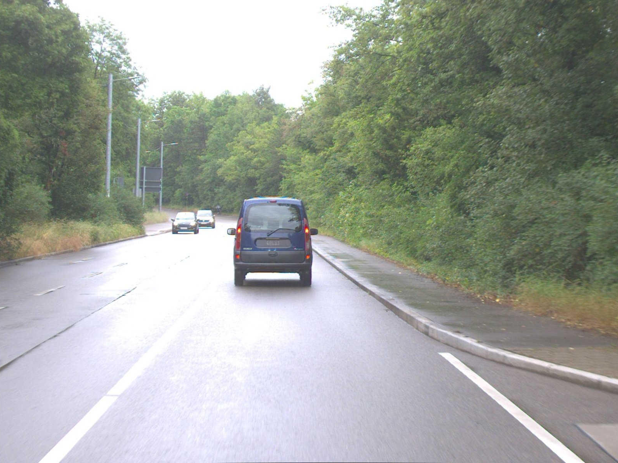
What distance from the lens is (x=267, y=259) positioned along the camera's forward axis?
26.3 metres

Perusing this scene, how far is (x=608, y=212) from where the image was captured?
61.2 feet

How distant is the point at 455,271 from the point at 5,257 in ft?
46.0

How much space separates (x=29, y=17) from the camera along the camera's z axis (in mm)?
33799

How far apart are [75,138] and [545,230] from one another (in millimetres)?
35222

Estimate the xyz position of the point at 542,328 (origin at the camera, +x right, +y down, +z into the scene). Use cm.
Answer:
(283, 117, 1604)

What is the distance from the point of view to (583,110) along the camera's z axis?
20087mm

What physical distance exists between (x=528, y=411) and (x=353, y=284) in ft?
56.3

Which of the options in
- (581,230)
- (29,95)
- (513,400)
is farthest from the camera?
(29,95)

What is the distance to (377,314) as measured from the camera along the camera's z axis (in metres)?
19.7

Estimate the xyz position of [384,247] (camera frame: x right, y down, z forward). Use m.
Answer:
(2.76, 0.58, 48.46)

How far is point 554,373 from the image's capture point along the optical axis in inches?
483

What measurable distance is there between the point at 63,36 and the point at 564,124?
59.0 ft

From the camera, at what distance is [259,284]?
27440 millimetres

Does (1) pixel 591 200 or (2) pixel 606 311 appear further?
(1) pixel 591 200

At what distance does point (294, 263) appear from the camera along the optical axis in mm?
26298

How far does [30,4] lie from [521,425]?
26996 mm

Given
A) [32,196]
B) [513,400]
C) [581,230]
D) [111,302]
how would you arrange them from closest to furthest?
[513,400] < [581,230] < [111,302] < [32,196]

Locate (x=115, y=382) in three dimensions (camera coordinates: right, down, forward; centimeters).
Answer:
(-175, 136, 1197)

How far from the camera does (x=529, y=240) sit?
21381 millimetres

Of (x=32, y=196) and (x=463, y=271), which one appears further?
(x=32, y=196)

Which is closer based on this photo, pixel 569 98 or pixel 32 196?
pixel 569 98

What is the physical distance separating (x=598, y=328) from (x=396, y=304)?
19.5ft
